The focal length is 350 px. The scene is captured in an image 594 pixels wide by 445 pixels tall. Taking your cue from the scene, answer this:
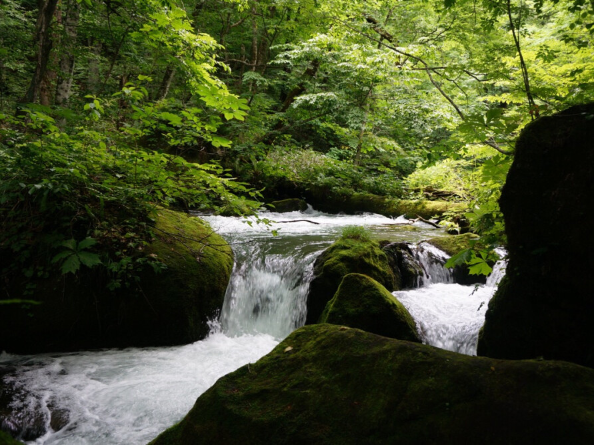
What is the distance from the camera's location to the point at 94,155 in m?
4.48

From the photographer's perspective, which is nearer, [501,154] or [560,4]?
[501,154]

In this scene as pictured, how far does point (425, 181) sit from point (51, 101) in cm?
1139

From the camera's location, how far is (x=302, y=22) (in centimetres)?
1164

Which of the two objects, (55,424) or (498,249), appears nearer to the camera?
(55,424)

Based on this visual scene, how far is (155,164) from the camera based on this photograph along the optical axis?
455 centimetres

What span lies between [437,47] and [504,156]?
8.06 metres

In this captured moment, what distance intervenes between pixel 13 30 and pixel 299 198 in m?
9.17

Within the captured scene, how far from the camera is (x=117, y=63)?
42.4 ft

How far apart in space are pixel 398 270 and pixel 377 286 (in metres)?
2.11

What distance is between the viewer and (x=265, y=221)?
4512 mm

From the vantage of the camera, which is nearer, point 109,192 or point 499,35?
point 109,192

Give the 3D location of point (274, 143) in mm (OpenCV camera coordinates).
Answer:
(-923, -3264, 14475)

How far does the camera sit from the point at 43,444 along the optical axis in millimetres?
2965

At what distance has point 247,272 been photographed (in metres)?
6.25

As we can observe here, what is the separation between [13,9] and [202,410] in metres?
14.2

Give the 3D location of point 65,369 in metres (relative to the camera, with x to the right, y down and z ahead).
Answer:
(-2.58, 1.64, 3.97)

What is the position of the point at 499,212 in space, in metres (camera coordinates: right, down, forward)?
(2.04, -0.10, 3.47)

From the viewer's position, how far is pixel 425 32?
13713 mm

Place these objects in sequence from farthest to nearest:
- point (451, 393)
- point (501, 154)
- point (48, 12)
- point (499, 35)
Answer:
point (499, 35)
point (48, 12)
point (501, 154)
point (451, 393)

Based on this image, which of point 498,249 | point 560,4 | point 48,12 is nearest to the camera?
point 48,12

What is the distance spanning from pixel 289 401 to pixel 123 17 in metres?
6.81

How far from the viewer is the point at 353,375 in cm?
204
